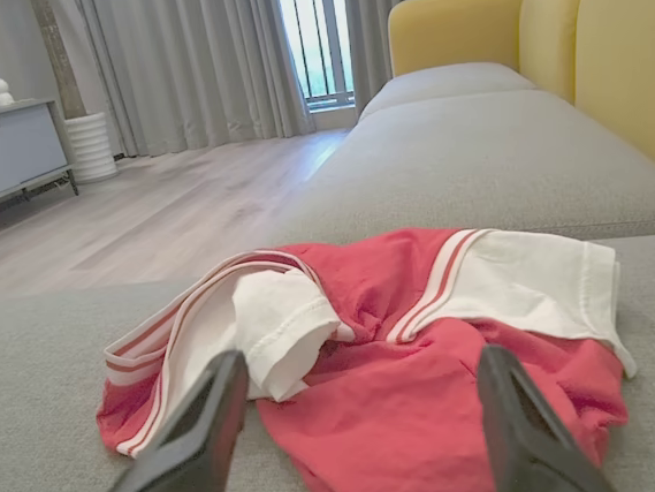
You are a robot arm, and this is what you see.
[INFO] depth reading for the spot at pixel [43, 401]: 33.8 cm
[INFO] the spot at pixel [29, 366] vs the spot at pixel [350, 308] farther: the spot at pixel [29, 366]
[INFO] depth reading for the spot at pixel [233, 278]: 29.5 cm
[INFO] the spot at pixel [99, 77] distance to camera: 398.4 cm
